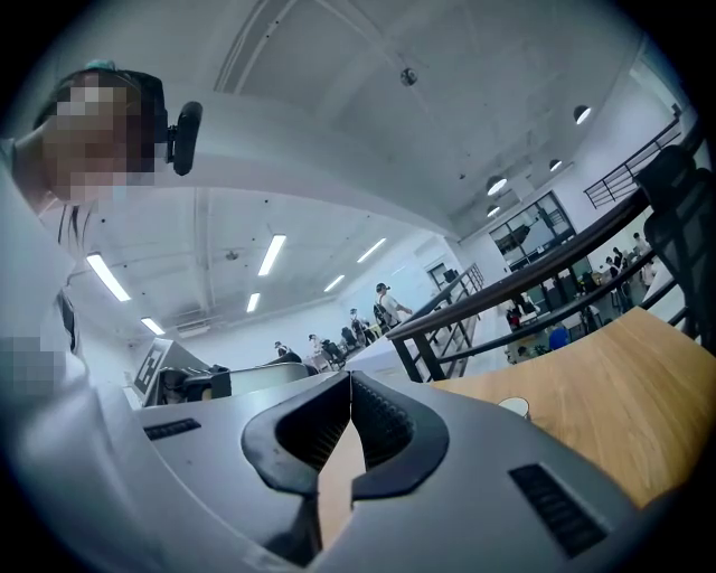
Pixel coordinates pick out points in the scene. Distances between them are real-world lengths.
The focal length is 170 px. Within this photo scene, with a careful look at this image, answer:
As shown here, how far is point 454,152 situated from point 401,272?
3560 millimetres

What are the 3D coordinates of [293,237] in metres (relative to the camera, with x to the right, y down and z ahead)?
(-1.482, -1.205, 3.842)

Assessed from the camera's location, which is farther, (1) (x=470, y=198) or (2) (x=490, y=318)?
(1) (x=470, y=198)

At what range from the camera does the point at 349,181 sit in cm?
133.5

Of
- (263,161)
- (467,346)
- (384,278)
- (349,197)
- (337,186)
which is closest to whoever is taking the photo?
(263,161)

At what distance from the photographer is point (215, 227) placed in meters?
2.353

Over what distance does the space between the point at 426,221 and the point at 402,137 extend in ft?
4.989

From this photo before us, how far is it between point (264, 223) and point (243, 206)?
2.032ft

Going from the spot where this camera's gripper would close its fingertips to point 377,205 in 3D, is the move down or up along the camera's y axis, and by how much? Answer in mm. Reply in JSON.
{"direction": "up", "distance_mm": 957}

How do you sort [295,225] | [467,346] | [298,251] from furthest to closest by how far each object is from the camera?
1. [298,251]
2. [295,225]
3. [467,346]

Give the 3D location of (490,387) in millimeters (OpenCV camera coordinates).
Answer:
(441, 326, 419)

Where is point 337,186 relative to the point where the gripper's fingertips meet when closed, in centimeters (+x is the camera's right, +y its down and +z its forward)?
(-13.9, -86.8, 112.7)

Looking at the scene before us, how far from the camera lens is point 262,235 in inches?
127.26

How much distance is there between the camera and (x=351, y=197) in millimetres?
1439

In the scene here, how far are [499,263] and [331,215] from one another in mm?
5877

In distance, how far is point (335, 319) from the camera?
5.903m

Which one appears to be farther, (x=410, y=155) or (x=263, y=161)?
(x=410, y=155)

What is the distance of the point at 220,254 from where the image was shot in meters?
2.859

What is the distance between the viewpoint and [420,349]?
2.807 ft

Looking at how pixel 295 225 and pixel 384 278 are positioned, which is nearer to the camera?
pixel 295 225

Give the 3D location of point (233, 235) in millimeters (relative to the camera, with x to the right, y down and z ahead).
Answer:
(-2344, -1008, 2767)

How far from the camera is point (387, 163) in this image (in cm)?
271.9

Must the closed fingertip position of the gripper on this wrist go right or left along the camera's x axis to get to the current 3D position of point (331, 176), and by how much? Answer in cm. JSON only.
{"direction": "left", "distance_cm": 17.8}

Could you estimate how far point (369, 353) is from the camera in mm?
1961

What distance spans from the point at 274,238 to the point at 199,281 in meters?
2.397

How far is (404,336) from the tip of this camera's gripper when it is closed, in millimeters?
863

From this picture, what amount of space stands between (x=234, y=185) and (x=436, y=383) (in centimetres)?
149.6
